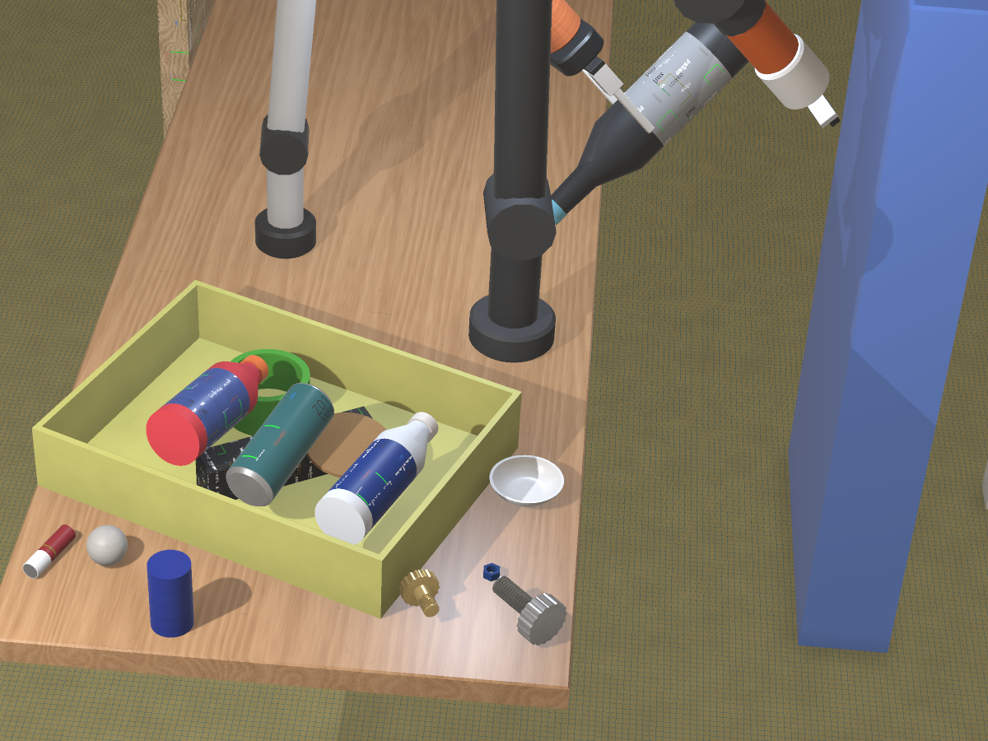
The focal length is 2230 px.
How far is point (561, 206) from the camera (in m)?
2.56
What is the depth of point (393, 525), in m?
2.25
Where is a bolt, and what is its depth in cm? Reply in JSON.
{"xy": [532, 611], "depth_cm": 210.4}
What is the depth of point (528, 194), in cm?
237.1
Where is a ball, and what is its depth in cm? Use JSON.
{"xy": [107, 545], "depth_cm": 216.4}
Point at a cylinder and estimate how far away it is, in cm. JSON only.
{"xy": [170, 593], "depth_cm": 208.0}
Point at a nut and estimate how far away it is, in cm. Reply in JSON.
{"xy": [491, 571], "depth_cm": 220.8}
